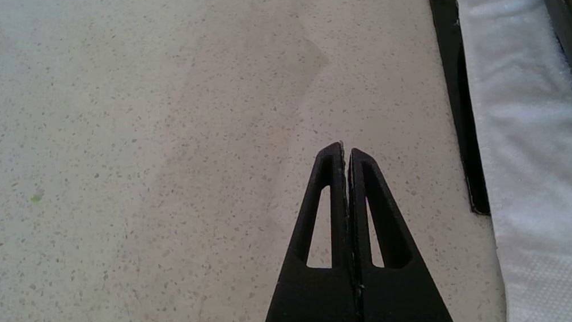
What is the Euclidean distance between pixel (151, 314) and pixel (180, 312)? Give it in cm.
2.2 centimeters

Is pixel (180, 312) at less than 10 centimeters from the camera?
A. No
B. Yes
A

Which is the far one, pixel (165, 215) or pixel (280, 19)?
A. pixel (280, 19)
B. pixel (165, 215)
A

